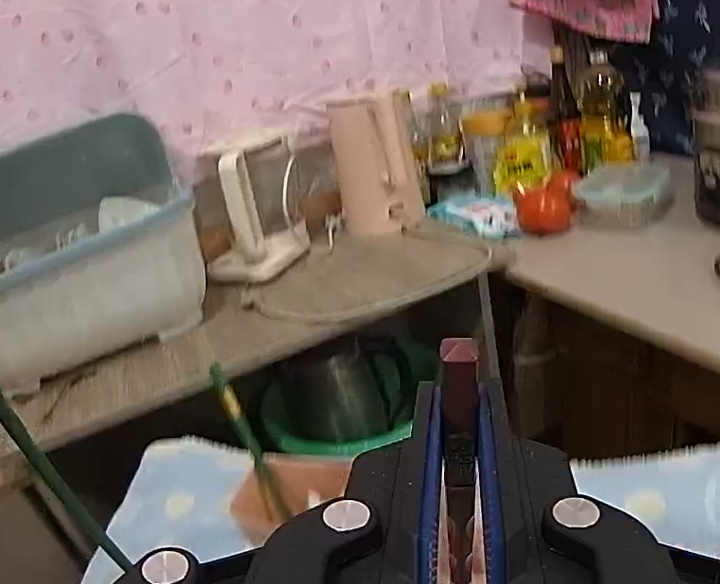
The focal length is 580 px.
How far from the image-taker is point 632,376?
0.851m

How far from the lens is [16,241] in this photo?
33.66 inches

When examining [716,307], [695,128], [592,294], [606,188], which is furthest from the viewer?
[606,188]

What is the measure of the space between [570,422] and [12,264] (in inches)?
40.22

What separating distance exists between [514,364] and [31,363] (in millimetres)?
824

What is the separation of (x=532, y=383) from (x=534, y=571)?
1.059 metres

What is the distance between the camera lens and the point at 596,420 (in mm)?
991

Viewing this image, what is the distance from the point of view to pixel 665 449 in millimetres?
841

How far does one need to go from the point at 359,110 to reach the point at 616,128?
520 mm

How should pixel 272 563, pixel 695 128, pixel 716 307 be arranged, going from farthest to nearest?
pixel 695 128, pixel 716 307, pixel 272 563

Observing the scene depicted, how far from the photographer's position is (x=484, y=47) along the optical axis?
47.11 inches

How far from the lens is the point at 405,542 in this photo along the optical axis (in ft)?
0.249

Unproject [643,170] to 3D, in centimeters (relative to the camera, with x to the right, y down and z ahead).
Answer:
(50.4, -21.8, 94.8)

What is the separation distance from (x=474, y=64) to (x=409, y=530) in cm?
126.5

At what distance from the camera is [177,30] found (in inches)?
35.06

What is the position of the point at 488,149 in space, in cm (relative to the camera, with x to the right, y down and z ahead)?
(24.3, -27.5, 108.8)

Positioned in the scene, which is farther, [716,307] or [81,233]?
[81,233]

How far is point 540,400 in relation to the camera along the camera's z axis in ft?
3.582

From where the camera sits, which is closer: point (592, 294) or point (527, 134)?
point (592, 294)

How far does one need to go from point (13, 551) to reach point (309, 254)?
27.74 inches

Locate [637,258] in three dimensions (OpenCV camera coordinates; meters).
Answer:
(0.406, -0.048, 0.795)

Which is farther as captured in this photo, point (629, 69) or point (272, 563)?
point (629, 69)

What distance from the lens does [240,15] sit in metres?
0.936
